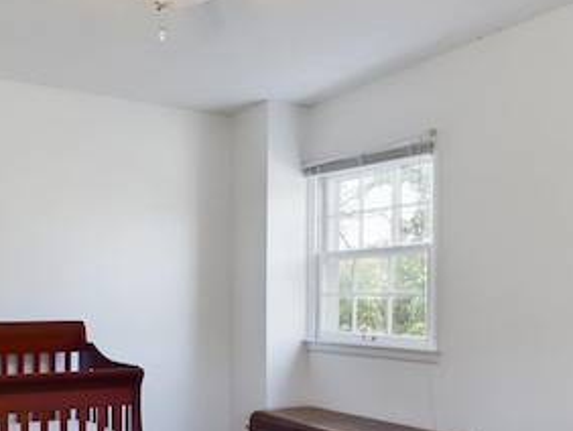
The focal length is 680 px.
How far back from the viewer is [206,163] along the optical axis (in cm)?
434

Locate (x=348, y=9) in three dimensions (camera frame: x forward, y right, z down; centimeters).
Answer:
(296, 23, -81)

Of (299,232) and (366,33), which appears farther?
(299,232)

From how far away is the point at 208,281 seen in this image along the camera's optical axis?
13.9ft

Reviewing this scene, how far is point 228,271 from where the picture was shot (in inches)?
170

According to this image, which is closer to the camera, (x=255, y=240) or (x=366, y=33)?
(x=366, y=33)

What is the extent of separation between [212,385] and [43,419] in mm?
1608

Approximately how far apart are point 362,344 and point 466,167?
3.49ft

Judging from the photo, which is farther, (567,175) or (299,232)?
(299,232)

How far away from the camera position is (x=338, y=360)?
3.88 meters

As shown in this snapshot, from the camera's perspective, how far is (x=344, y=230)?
13.3 feet

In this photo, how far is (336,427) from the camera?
332 cm

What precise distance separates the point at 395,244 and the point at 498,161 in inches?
28.6

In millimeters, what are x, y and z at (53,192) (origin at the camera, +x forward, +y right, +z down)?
(3731, -1315, -134)

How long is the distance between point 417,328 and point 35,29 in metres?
2.31

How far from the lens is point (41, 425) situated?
266 centimetres

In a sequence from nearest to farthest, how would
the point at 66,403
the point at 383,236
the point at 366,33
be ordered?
the point at 66,403 → the point at 366,33 → the point at 383,236

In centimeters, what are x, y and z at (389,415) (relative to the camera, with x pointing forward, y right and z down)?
(354, 52, 105)

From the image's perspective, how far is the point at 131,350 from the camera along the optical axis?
152 inches

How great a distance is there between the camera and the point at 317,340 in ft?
13.2

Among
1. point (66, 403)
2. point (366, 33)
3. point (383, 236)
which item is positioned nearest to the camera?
point (66, 403)

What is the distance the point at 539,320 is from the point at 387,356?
0.85m

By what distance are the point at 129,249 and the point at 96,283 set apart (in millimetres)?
295
